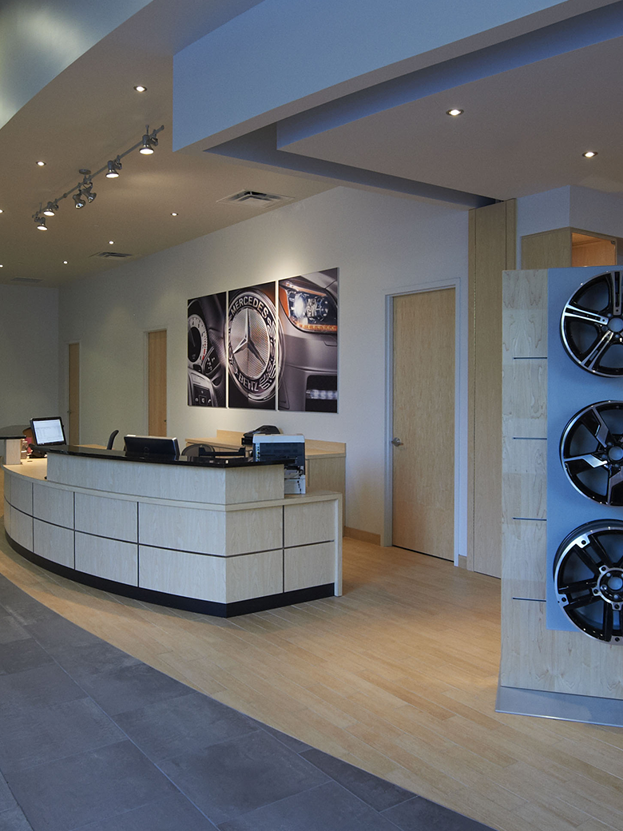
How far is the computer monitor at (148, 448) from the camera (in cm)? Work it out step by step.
Opposite edges: (124, 446), (179, 449)
Real size ≈ 38.1 cm
Size in the image = √((179 - 124)² + (449 - 446)²) = 55 px
Focal length ≈ 760 px
Distance from the camera = focal length × real size / size in the image = 760 × 38.1 / 55 = 526.5 cm
